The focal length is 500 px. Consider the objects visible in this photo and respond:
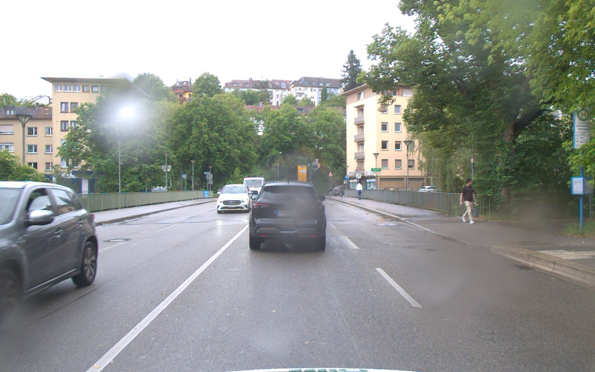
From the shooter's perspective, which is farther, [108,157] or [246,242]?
[108,157]

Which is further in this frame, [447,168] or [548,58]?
[447,168]

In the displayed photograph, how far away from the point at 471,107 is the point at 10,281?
2184cm

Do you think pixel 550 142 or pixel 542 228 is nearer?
pixel 542 228

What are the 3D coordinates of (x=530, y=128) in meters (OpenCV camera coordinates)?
(10.06, -2.30, 22.03)

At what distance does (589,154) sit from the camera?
1393cm

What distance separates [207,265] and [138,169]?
5888cm

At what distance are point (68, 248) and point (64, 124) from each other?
8000cm

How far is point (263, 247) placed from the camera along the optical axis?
1150cm

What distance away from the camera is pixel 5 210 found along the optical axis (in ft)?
24.5

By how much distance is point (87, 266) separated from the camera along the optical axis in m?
7.88

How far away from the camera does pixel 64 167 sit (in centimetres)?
7842

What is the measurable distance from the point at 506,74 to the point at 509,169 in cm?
382

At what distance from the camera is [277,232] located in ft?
36.0

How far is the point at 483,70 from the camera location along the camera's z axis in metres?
21.8

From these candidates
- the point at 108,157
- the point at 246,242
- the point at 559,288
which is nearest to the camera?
the point at 559,288

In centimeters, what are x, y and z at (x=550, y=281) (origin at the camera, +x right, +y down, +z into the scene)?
(404, 154, 816)

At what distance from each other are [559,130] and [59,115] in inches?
2969

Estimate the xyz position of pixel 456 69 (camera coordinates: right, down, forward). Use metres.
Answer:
(7.57, -5.31, 24.64)

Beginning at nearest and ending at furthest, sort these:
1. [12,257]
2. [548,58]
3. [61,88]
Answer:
[12,257] < [548,58] < [61,88]

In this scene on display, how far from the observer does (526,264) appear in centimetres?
1001

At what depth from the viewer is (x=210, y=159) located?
7939cm

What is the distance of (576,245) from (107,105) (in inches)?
2494
